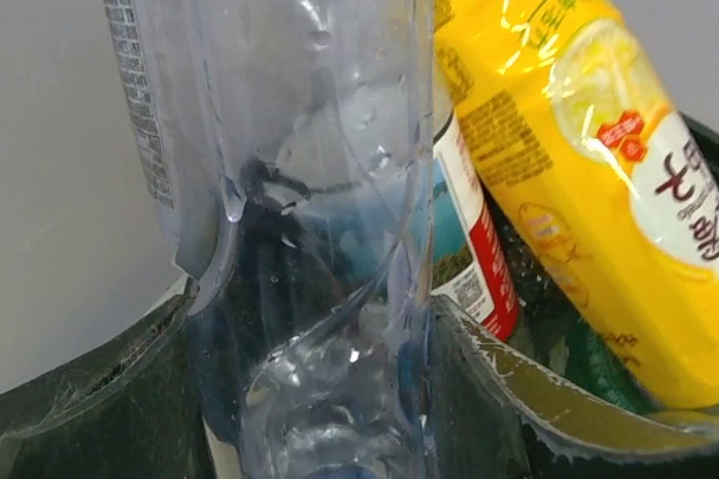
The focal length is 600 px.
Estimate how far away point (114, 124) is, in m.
0.346
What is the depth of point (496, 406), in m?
0.081
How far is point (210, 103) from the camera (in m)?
0.111
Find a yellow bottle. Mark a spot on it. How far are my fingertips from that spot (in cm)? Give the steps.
Where the fingertips would meet: at (316, 306), depth ≈ 14.8 cm
Yellow bottle: at (596, 175), depth ≈ 18.3 cm
Ahead = object depth - fingertip depth = 18.3 - 14.8 = 3.5 cm
Right of the fingertips ≈ 8.4 cm
Down from the fingertips ≈ -3.4 cm
Straight-line distance = √(ahead² + right² + down²) = √(3.5² + 8.4² + (-3.4)²) = 9.7 cm
